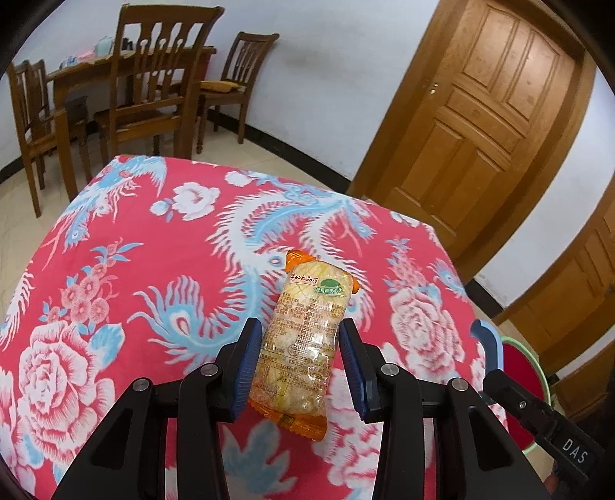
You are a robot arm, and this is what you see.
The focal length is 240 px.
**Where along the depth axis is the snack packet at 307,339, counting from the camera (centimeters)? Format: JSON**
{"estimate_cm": 11.7}

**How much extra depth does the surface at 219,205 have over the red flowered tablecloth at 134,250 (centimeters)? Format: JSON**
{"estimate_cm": 7.6}

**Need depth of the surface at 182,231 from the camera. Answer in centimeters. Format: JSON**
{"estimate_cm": 21.6}

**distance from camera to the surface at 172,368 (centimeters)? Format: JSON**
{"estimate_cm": 13.5}

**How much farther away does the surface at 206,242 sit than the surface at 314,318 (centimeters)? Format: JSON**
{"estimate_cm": 9.4}

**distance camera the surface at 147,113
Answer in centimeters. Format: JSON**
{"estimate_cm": 69.3}

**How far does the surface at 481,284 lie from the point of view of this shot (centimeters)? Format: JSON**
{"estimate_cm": 117.6}

